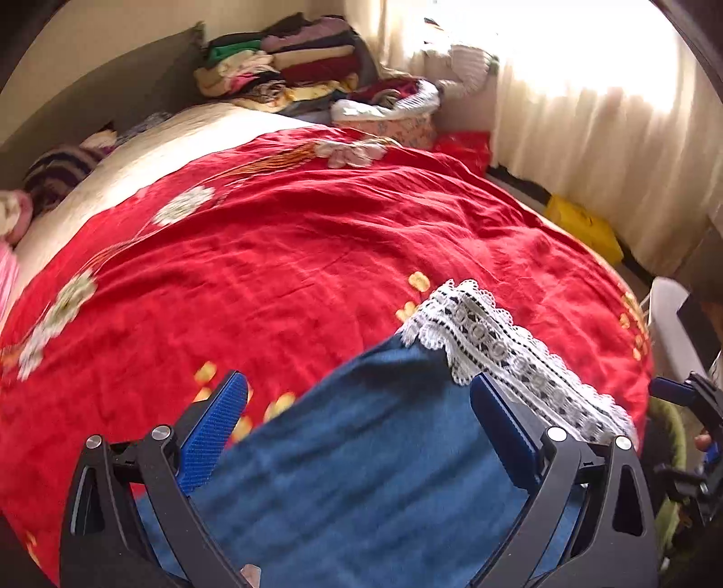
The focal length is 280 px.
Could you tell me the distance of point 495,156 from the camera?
1.173 metres

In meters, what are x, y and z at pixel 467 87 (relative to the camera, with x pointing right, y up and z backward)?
(0.553, 1.085, -1.044)

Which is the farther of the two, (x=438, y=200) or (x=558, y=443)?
(x=438, y=200)

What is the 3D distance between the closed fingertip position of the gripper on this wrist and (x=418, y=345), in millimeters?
53

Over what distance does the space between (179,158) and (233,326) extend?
55.9 centimetres

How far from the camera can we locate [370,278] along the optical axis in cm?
22.7

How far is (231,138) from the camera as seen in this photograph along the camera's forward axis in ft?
1.746

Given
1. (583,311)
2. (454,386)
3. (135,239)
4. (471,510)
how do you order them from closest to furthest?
(471,510) → (454,386) → (583,311) → (135,239)

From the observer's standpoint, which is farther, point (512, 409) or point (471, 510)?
point (471, 510)

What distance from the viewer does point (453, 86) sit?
1.057 metres

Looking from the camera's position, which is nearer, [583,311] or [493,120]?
[583,311]

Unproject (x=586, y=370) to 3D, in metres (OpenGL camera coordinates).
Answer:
(0.192, -0.061, -0.170)

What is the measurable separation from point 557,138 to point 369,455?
1424 millimetres

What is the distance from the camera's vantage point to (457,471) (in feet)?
0.425

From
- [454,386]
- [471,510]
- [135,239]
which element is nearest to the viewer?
[471,510]

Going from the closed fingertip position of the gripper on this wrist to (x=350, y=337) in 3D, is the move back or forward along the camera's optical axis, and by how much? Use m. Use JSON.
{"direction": "forward", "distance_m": 0.063}

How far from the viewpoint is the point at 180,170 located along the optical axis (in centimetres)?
40.4

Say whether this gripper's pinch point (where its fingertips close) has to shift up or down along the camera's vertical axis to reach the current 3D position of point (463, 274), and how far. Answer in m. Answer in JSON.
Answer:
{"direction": "up", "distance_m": 0.055}

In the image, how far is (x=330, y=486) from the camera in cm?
12.3

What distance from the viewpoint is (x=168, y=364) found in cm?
17.6

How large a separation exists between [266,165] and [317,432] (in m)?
0.373

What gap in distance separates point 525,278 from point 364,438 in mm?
200

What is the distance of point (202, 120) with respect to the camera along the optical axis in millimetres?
773

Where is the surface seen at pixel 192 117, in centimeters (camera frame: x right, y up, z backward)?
(-73.7, 79.2, -86.4)

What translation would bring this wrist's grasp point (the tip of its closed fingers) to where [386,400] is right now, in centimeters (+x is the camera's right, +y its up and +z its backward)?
(1.6, -2.5, -2.3)

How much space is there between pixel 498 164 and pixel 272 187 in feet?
4.375

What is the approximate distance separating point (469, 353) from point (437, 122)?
157.1 centimetres
